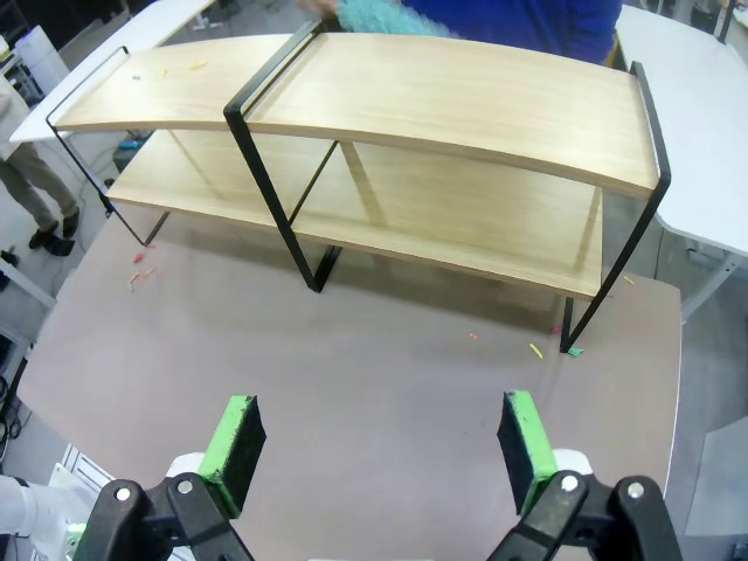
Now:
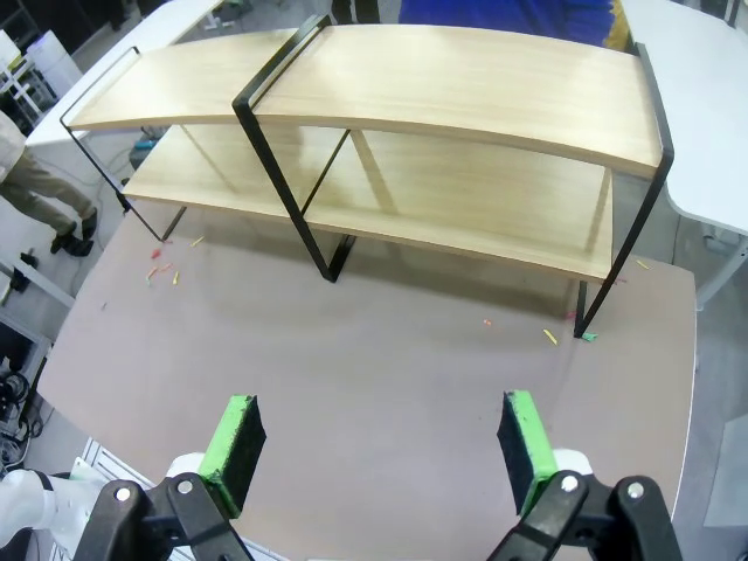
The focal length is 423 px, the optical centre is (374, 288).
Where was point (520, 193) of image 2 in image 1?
[510, 208]
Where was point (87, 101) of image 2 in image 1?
[73, 101]
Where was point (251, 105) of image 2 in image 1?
[243, 113]
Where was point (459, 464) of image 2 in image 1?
[444, 478]
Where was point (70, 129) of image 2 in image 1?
[56, 128]
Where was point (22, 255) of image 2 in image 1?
[3, 253]
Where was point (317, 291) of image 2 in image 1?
[302, 301]
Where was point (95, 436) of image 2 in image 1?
[75, 442]
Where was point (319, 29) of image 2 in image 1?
[313, 36]
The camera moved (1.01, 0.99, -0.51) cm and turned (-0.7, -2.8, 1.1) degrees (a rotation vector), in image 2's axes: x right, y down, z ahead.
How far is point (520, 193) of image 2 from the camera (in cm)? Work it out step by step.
In image 1: (510, 208)
Lens distortion: too large to triangulate
Depth ≈ 51.7 cm
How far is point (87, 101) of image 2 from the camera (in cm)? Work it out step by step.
In image 1: (73, 101)
Lens distortion: too large to triangulate
Depth ≈ 55.3 cm
